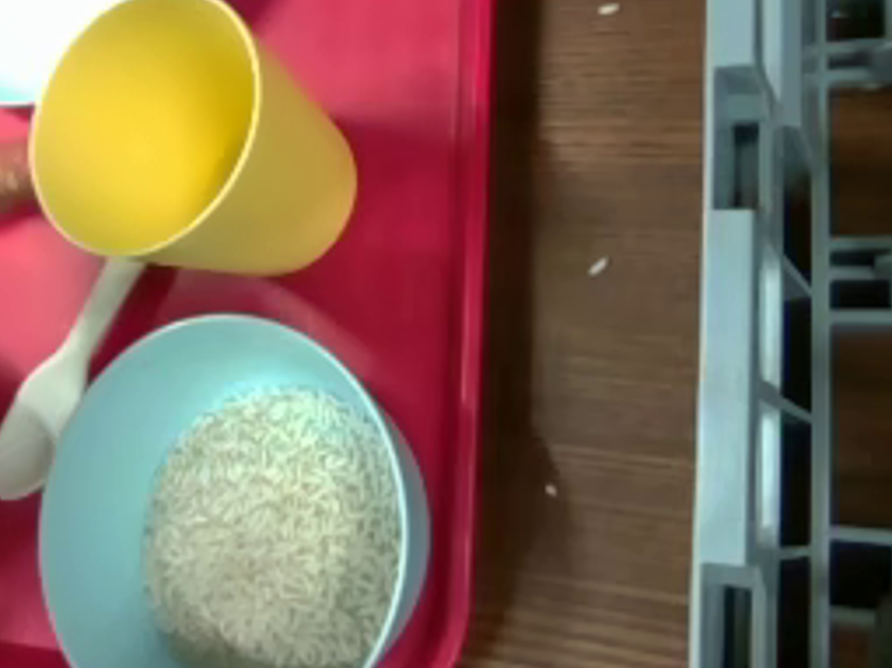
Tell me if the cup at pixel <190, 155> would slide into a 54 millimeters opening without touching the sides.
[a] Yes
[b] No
[b]
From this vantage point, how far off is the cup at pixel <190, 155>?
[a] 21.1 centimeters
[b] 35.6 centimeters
[b]
